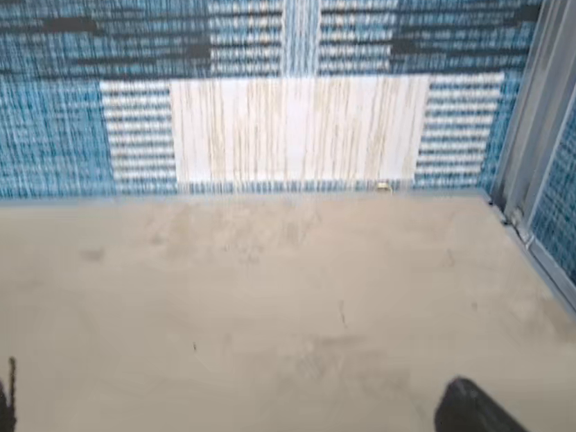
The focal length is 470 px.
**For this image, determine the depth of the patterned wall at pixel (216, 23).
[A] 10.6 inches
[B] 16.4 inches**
[B]

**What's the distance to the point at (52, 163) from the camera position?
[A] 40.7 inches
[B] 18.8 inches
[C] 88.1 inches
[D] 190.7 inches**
[B]

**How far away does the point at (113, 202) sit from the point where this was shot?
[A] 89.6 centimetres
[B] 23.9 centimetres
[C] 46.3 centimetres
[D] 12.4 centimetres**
[C]

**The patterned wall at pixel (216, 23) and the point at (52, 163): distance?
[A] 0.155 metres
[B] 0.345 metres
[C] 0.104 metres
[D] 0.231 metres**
[D]

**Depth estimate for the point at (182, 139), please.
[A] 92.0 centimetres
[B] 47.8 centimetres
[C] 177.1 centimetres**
[B]

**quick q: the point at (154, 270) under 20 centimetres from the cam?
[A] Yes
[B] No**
[B]

